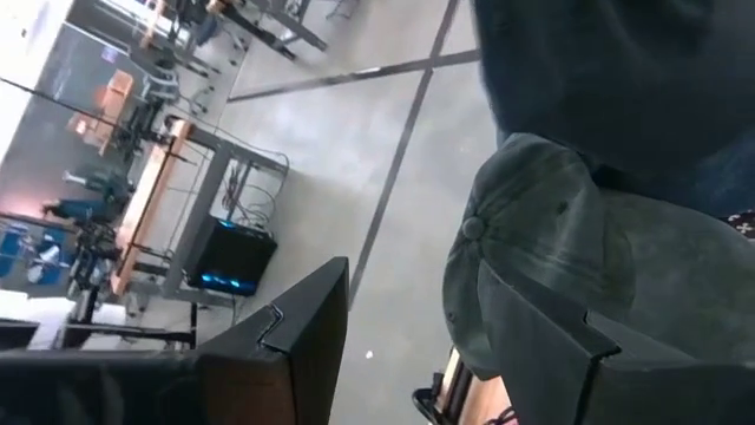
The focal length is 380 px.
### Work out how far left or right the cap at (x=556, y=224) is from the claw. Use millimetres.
right: 109

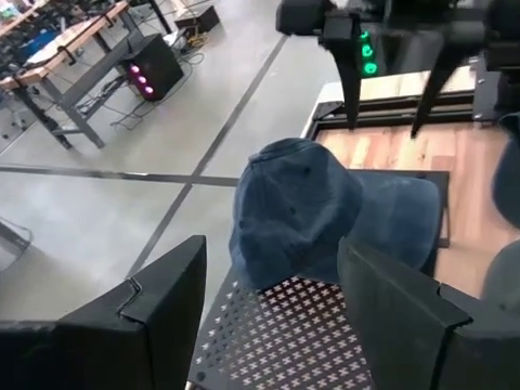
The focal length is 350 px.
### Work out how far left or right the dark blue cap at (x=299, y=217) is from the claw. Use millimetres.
right: 52

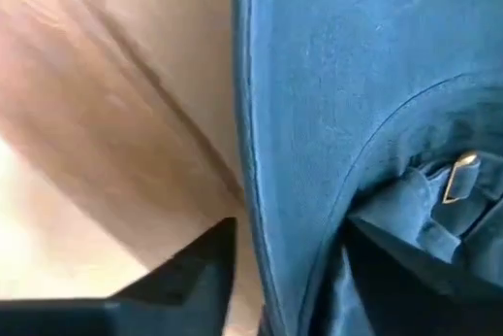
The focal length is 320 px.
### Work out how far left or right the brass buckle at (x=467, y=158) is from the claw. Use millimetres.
right: 66

